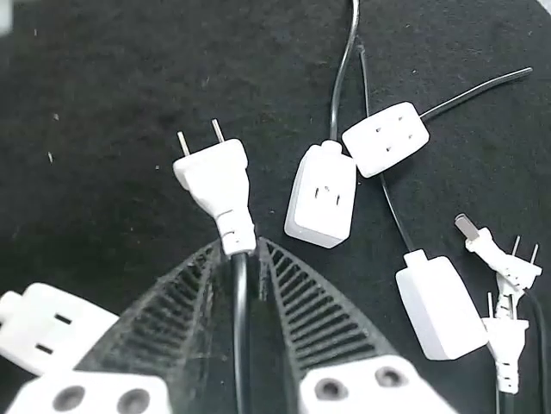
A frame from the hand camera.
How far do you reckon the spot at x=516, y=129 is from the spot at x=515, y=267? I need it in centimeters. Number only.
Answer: 10.9
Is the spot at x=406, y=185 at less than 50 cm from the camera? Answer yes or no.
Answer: Yes
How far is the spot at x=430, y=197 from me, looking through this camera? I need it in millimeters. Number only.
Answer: 239
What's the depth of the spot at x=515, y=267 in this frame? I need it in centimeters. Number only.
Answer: 22.5
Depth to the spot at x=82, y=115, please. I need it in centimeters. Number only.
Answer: 19.1
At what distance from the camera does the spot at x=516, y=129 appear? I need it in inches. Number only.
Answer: 11.0
